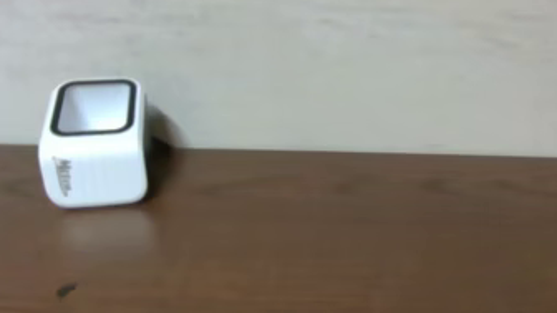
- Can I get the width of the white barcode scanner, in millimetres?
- 90 millimetres
